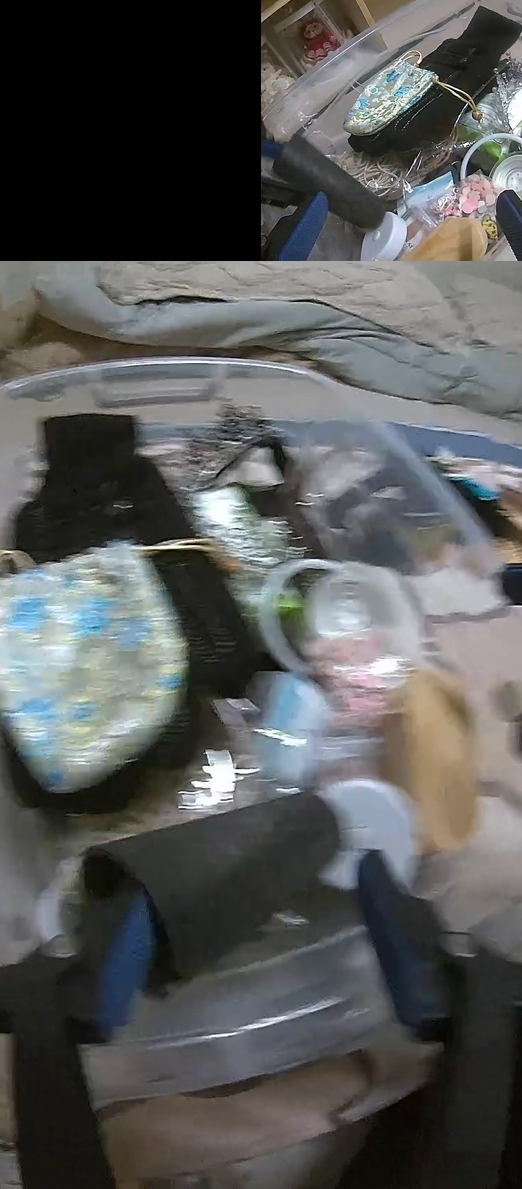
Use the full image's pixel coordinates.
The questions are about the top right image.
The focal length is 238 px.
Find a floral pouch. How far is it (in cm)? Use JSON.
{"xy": [388, 103], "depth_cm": 25.5}
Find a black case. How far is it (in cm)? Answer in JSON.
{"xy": [464, 64], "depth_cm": 27.1}
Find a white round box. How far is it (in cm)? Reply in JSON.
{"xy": [384, 240], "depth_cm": 18.8}
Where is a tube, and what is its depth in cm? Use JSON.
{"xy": [330, 175], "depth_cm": 18.1}
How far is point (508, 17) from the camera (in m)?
0.30
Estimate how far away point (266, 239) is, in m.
0.07
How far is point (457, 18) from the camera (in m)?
0.34
